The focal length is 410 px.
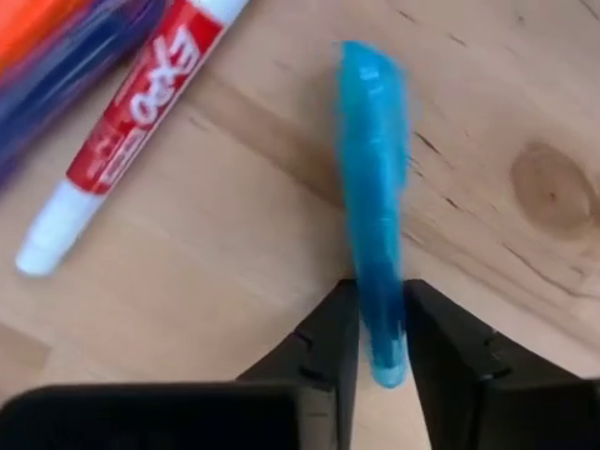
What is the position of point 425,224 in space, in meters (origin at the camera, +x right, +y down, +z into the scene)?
(0.029, 0.000, 0.093)

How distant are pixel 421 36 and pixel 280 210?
1.88 inches

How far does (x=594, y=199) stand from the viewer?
86mm

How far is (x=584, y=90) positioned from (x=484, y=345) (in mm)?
58

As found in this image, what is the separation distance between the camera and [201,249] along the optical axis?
99 mm

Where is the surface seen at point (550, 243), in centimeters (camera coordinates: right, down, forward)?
(5.9, 0.4, 9.0)

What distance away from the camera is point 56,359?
0.360 ft

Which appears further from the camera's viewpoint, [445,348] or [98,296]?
[98,296]

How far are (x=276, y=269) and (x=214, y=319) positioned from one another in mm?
21

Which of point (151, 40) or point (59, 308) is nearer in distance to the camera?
point (151, 40)

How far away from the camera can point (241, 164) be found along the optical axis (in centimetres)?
9.2

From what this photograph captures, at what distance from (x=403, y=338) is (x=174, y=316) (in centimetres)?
5.7

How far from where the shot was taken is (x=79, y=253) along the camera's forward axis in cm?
10.2

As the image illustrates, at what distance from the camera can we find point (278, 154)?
91mm

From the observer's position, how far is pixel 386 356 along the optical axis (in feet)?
0.318

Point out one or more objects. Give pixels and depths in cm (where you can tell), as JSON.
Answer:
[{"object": "purple marker", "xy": [31, 106]}, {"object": "white-and-red marker", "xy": [126, 125]}, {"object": "blue marker", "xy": [371, 199], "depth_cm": 8.7}]

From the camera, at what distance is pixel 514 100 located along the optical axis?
0.270 ft

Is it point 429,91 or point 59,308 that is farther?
point 59,308
